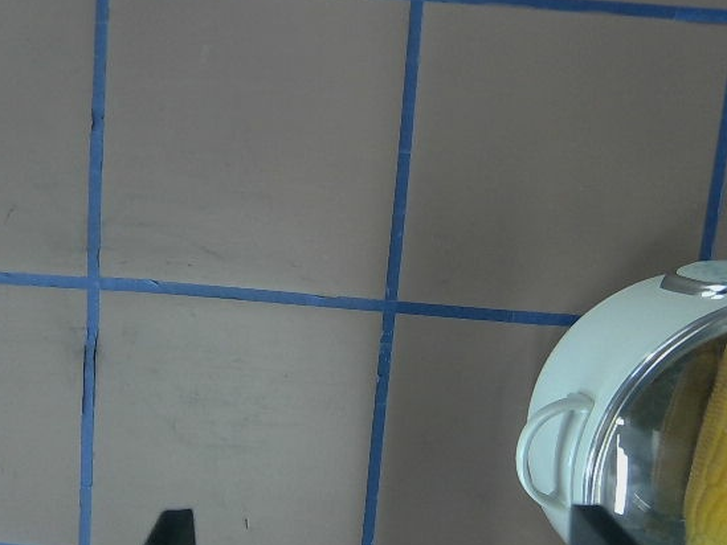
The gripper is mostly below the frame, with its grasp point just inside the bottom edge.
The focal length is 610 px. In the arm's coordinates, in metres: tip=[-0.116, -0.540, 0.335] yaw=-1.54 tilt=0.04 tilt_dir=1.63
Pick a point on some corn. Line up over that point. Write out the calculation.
Corn: at (718, 483)
Where the gripper would land: (362, 327)
Offset right in the image ~ 0.236 m
Offset up in the image ~ -0.094 m
Image right, in the arm's axes = (cos(yaw), sin(yaw)) = (cos(-1.54), sin(-1.54)) = (0.031, -1.000)
Image up, in the arm's axes = (-sin(yaw), cos(yaw)) = (1.000, 0.031)
Move = offset right * image right + offset up * image up = 0.236 * (0.031, -1.000) + (-0.094) * (1.000, 0.031) = (-0.087, -0.239) m
New position = tip + move = (-0.116, -0.540) + (-0.087, -0.239) = (-0.203, -0.779) m
Length of the move = sqrt((-0.087)**2 + (-0.239)**2) = 0.254 m
Lined up already (within 0.02 m)? 0.254 >= 0.02, so no
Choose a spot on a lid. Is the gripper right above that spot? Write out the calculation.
Lid: at (668, 461)
Where the gripper would land: (362, 327)
Offset right in the image ~ 0.230 m
Offset up in the image ~ -0.099 m
Image right, in the arm's axes = (cos(yaw), sin(yaw)) = (cos(-1.54), sin(-1.54)) = (0.031, -1.000)
Image up, in the arm's axes = (-sin(yaw), cos(yaw)) = (1.000, 0.031)
Move = offset right * image right + offset up * image up = 0.230 * (0.031, -1.000) + (-0.099) * (1.000, 0.031) = (-0.092, -0.233) m
New position = tip + move = (-0.116, -0.540) + (-0.092, -0.233) = (-0.208, -0.773) m
Length of the move = sqrt((-0.092)**2 + (-0.233)**2) = 0.251 m
Lined up (within 0.02 m)? 0.251 >= 0.02, so no
